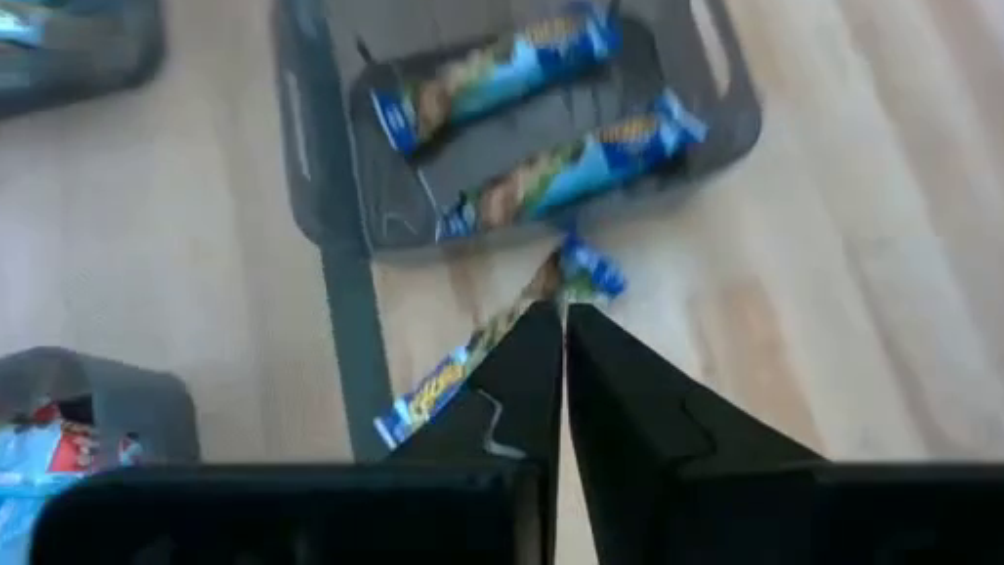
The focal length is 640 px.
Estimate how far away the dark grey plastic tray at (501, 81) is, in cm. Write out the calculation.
True span ~ 23.7 cm
Edge pixels: (288, 130), (732, 30)
Span in the image = sqrt((732 - 288)**2 + (130 - 30)**2) = 455 px
Depth = focal length * true span / span in the image = 640 * 23.7 / 455 = 33.3 cm
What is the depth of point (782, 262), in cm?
31.7
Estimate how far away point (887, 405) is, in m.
0.30
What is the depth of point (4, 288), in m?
0.34
